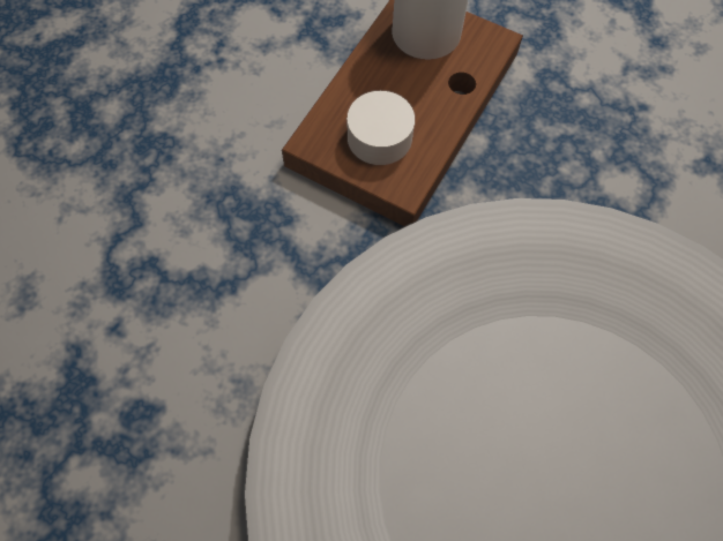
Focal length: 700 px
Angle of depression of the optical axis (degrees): 66 degrees
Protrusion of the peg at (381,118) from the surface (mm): 15mm
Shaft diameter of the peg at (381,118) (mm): 30mm
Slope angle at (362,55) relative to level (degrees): 0 degrees
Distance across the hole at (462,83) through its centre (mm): 13mm
